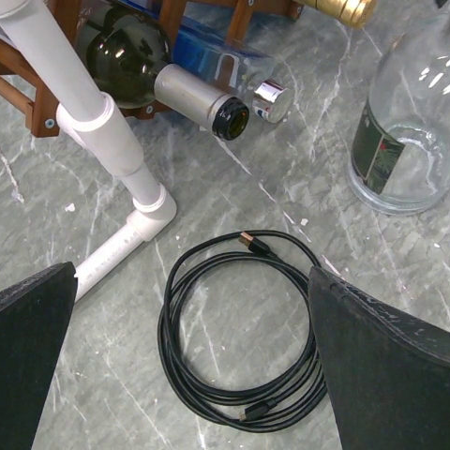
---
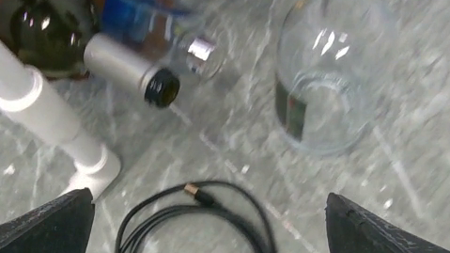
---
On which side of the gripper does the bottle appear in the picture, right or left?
Right.

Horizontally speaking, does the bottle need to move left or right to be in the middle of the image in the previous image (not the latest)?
Left.

